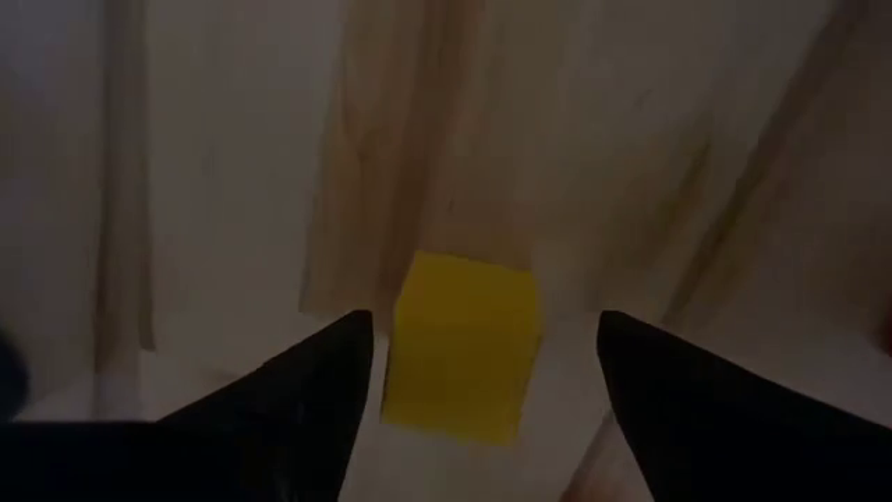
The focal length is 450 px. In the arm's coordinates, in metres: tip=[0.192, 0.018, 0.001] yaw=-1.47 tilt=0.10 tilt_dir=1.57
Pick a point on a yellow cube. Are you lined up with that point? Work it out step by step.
Yellow cube: pixel (462, 345)
Going straight down, the gripper lands at: (491, 334)
Error right in the image ≈ -0.006 m
Error up in the image ≈ 0.010 m (as if seen from straight overhead; perspective puts the point's pixel below the landing spot)
Image right, in the arm's axes = (cos(yaw), sin(yaw)) = (cos(-1.47), sin(-1.47)) = (0.101, -0.995)
Image up, in the arm's axes = (-sin(yaw), cos(yaw)) = (0.995, 0.101)
Move = error right * image right + error up * image up = -0.006 * (0.101, -0.995) + 0.010 * (0.995, 0.101) = (0.009, 0.007) m
Target = tip + move = (0.192, 0.018) + (0.009, 0.007) = (0.201, 0.025) m
Length of the move = sqrt(0.009^2 + 0.007^2) = 0.011 m
Lined up (within 0.02 m)? 0.011 < 0.02, so yes
